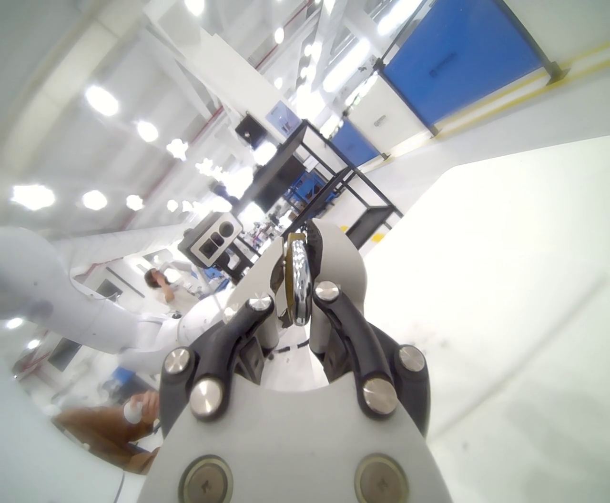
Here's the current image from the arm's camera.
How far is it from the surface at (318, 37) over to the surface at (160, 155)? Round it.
3.5 m
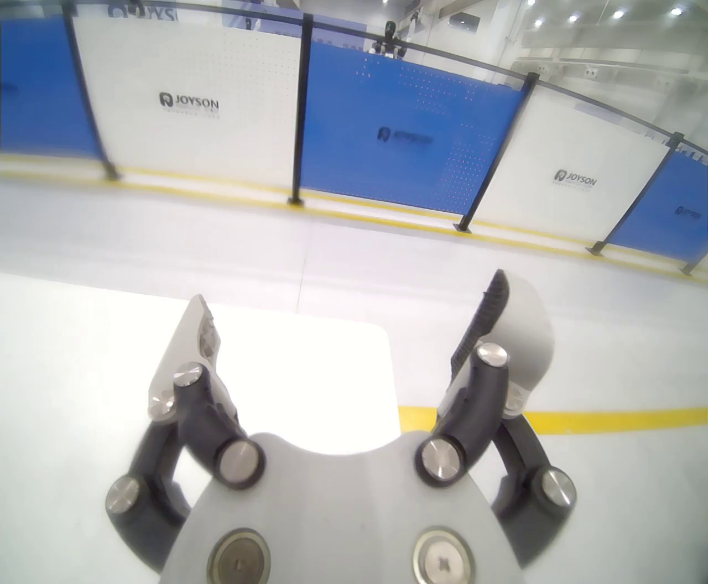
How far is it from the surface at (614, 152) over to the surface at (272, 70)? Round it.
2.6 m
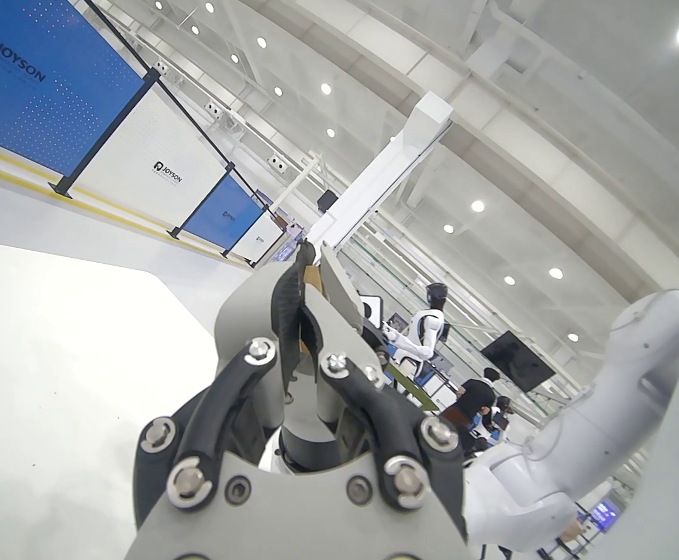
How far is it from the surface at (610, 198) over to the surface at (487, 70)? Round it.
3.2 m
